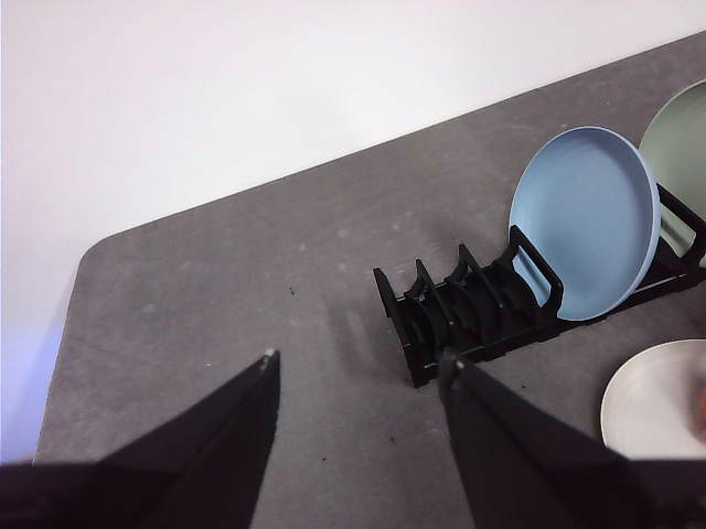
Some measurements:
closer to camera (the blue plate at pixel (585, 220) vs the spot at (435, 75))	The blue plate at pixel (585, 220).
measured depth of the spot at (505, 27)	81 cm.
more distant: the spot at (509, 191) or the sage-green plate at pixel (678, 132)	The spot at (509, 191).
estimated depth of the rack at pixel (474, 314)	57 cm.
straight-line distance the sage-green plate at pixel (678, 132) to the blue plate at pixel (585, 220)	16 cm.
